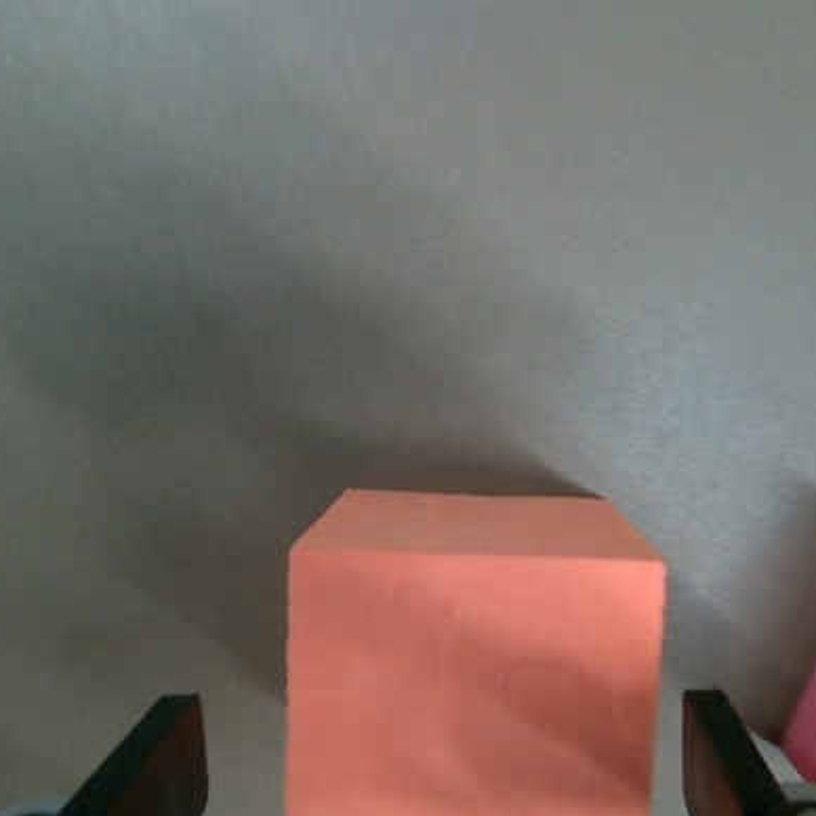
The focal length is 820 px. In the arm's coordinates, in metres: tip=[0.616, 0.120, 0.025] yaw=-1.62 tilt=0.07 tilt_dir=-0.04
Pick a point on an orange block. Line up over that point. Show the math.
Orange block: at (478, 636)
Where the gripper would land: (445, 703)
Offset right in the image ≈ 0.008 m
Offset up in the image ≈ 0.025 m
Image right, in the arm's axes = (cos(yaw), sin(yaw)) = (cos(-1.62), sin(-1.62)) = (-0.049, -0.999)
Image up, in the arm's axes = (-sin(yaw), cos(yaw)) = (0.999, -0.049)
Move = offset right * image right + offset up * image up = 0.008 * (-0.049, -0.999) + 0.025 * (0.999, -0.049) = (0.025, -0.009) m
Goal = tip + move = (0.616, 0.120) + (0.025, -0.009) = (0.641, 0.111) m
Length of the move = sqrt(0.025^2 + (-0.009)^2) = 0.027 m
Lined up to begin with (within 0.02 m)? 0.027 >= 0.02, so no
